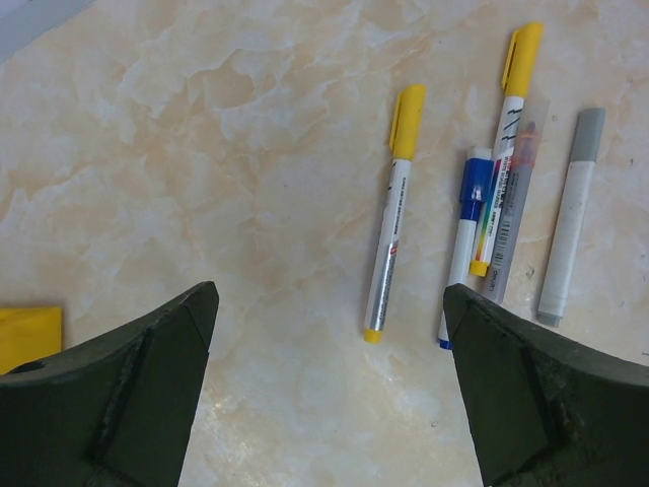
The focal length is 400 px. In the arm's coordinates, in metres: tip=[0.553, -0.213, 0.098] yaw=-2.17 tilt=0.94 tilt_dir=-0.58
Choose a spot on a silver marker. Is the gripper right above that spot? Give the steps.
Silver marker: at (385, 264)
Where the gripper would land: (337, 287)
Error right in the picture ~ 0.026 m
Error up in the picture ~ 0.013 m
Picture right, in the arm's axes = (cos(yaw), sin(yaw)) = (cos(-2.17), sin(-2.17)) = (-0.564, -0.826)
Picture up, in the arm's axes = (-sin(yaw), cos(yaw)) = (0.826, -0.564)
Move = error right * picture right + error up * picture up = 0.026 * (-0.564, -0.826) + 0.013 * (0.826, -0.564) = (-0.004, -0.029) m
New position = tip + move = (0.553, -0.213) + (-0.004, -0.029) = (0.549, -0.242) m
Distance to move = sqrt((-0.004)**2 + (-0.029)**2) = 0.029 m
Lined up (within 0.02 m)? 0.029 >= 0.02, so no
